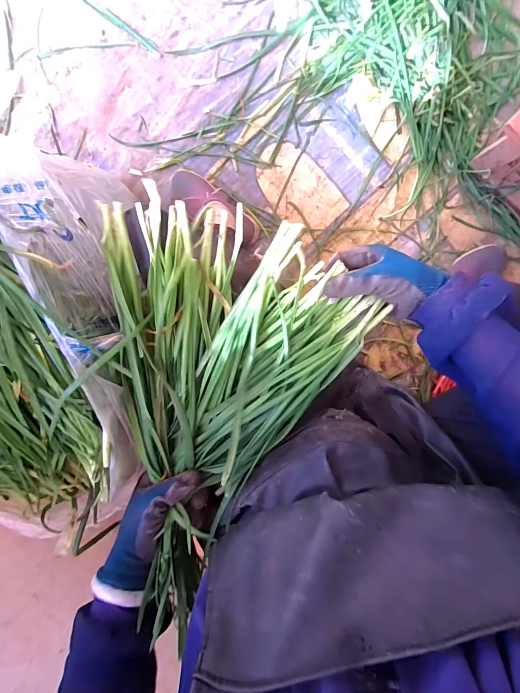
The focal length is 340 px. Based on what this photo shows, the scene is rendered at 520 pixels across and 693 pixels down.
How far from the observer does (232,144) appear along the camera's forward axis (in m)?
0.752

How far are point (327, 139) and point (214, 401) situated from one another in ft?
2.107

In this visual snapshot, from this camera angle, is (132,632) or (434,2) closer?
(132,632)

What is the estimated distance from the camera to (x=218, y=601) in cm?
24.9

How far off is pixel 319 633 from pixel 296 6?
991 mm

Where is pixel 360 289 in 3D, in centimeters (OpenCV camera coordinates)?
(10.3, -5.9, 34.5)

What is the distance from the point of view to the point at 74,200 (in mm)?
493

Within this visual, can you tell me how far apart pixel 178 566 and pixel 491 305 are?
42.8cm

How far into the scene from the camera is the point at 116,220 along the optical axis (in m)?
0.389

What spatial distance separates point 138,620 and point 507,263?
2.875ft

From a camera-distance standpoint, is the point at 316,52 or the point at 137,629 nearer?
the point at 137,629

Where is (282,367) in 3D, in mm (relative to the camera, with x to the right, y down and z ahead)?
(25, 22, 364)

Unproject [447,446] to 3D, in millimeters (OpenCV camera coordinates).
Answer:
(226, 120, 405)

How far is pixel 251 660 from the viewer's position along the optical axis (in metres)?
0.204

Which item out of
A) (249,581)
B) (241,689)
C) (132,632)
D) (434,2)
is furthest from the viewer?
(434,2)

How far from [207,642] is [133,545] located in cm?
18.0

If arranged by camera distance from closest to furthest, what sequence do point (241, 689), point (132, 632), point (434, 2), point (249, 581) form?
point (241, 689), point (249, 581), point (132, 632), point (434, 2)

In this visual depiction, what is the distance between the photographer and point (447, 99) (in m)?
0.655

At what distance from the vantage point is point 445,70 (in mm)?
625

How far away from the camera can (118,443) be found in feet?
1.199

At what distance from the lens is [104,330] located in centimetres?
39.0

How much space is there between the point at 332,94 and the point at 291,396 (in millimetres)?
679

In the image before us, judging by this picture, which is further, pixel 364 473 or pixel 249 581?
pixel 364 473
